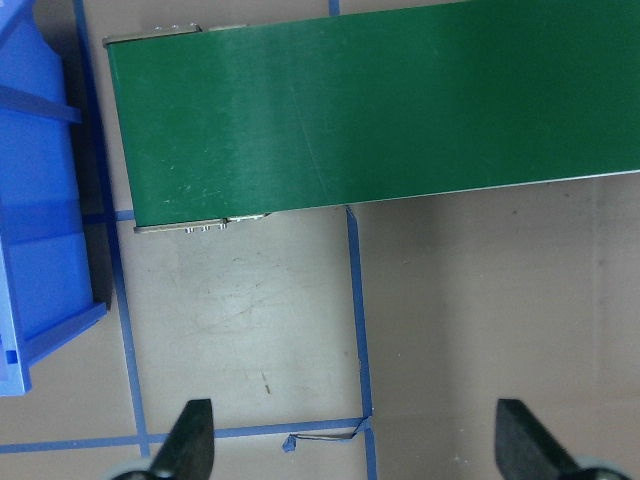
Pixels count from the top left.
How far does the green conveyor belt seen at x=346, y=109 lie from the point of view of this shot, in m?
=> 0.379
